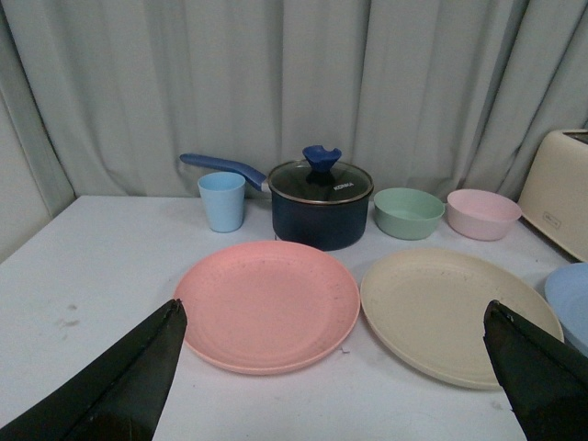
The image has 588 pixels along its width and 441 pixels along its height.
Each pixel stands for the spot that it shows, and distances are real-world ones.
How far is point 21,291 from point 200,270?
9.55 inches

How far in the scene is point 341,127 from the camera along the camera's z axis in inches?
24.50

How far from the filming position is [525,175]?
667 millimetres

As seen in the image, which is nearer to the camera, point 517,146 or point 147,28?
point 147,28

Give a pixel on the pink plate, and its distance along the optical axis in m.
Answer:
(267, 304), 0.462 m

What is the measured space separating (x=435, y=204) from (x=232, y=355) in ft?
1.409

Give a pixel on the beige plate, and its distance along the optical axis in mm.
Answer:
(455, 313), 449 mm

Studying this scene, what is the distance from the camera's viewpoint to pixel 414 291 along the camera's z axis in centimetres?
48.3

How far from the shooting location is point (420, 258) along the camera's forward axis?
1.720 ft

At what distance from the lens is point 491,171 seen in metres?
0.670

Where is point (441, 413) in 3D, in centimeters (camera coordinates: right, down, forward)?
(14.0, 17.9, 34.5)

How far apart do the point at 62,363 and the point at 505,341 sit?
1.446 ft

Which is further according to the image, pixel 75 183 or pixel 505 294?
pixel 75 183

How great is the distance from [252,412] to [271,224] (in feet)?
1.128

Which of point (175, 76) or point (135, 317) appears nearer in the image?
point (135, 317)

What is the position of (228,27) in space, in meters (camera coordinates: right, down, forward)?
(-0.096, -0.290, 0.531)

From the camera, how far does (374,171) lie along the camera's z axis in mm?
668

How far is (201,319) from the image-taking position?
435mm

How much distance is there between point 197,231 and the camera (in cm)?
61.6
